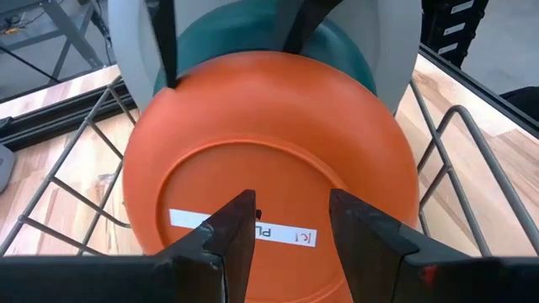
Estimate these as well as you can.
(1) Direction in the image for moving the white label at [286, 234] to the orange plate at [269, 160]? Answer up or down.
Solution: up
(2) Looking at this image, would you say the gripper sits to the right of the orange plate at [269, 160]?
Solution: Yes.
